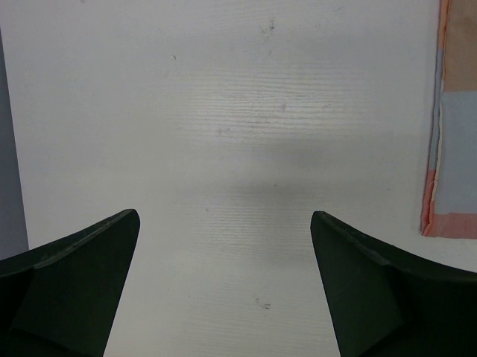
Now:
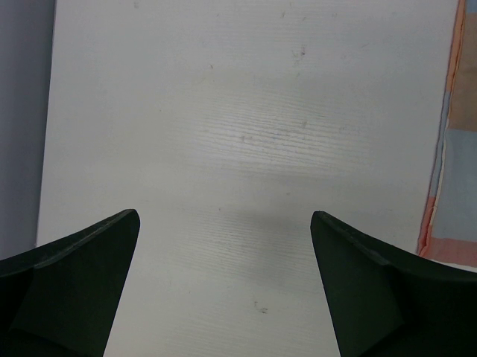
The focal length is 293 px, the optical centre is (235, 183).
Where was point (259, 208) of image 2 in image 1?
[247, 203]
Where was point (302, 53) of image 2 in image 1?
[272, 28]
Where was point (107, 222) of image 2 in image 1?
on the gripper
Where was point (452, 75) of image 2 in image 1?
[444, 29]
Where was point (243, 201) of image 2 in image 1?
[229, 198]
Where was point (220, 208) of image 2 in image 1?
[207, 208]
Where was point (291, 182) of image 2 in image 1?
[278, 172]
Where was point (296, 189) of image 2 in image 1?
[283, 179]
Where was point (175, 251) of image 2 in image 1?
[168, 257]
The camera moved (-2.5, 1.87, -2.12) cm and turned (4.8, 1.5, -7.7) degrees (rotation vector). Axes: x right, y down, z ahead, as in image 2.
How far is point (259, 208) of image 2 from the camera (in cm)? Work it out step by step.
Same point in image 1: (247, 203)
Lens distortion: small
Corrected for the turn = (247, 203) rotated by (-4.8, -1.5, 7.7) degrees = (235, 229)
Parallax in x = 235 − 259 = -24 px
Pixels from centre = 235 − 235 = 0 px
Depth = (focal length × move right − pixels from centre × move ahead) / parallax = (293 × (-2.5) − 0 × (-2.12)) / (-24) = (-732.5 − 0) / (-24) = -732.5 / (-24) = 30.5 cm
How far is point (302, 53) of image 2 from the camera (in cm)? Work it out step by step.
Same point in image 1: (272, 28)
Lens distortion: small
Corrected for the turn = (272, 28) rotated by (-4.8, -1.5, 7.7) degrees = (281, 64)
Parallax in x = 281 − 302 = -21 px
Pixels from centre = 281 − 235 = 46 px
Depth = (focal length × move right − pixels from centre × move ahead) / parallax = (293 × (-2.5) − 46 × (-2.12)) / (-21) = (-732.5 − (-97.52)) / (-21) = -634.98 / (-21) = 30.2 cm
